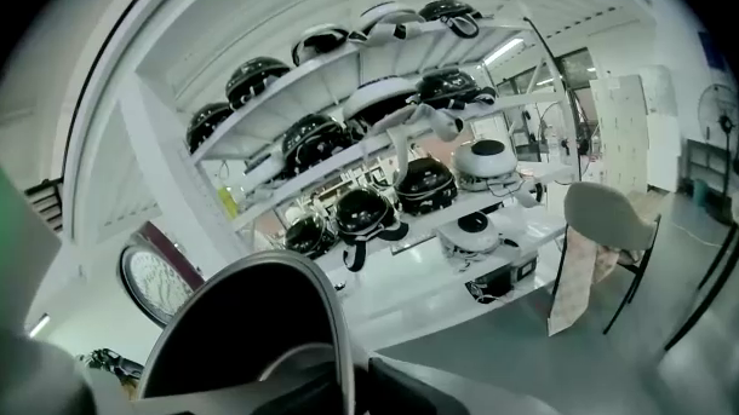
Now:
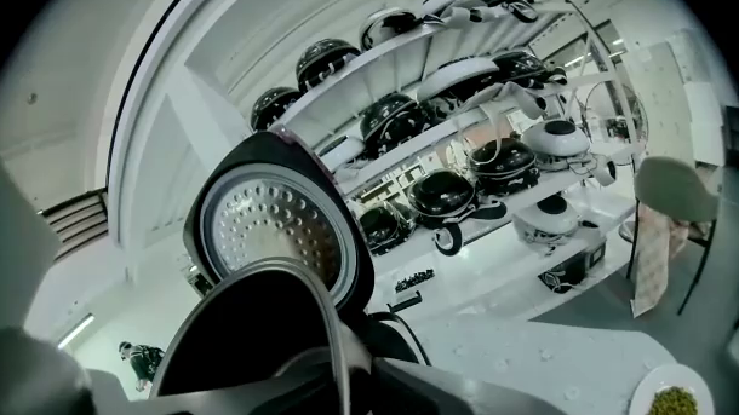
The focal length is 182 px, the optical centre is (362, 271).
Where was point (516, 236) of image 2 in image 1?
[440, 250]
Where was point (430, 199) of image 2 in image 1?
[346, 216]
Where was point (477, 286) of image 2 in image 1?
[393, 296]
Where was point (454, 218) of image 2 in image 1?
[363, 237]
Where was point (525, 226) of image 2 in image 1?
[446, 242]
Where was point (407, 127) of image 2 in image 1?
[315, 153]
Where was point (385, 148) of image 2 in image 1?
[298, 170]
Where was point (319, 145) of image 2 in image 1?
[259, 153]
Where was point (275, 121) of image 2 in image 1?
[205, 140]
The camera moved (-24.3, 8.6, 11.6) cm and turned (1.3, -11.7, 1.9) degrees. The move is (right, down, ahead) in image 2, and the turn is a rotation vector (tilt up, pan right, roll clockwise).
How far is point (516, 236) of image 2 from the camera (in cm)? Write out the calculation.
Match in image 1: (440, 250)
Lens distortion: too large to triangulate
Estimated depth: about 104.6 cm
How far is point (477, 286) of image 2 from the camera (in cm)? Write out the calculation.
Match in image 1: (393, 296)
Lens distortion: too large to triangulate
Estimated depth: about 96.8 cm
